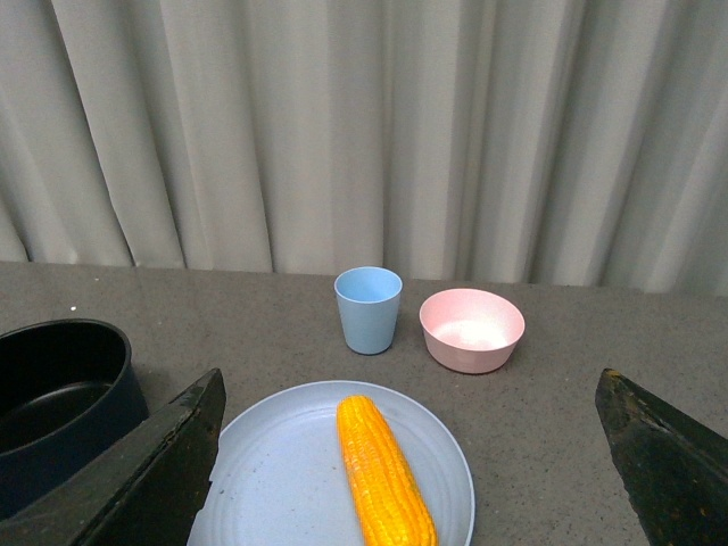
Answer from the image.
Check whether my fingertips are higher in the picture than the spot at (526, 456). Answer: Yes.
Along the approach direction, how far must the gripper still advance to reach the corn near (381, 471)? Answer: About 146 mm, forward only.
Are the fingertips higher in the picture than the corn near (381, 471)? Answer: Yes.
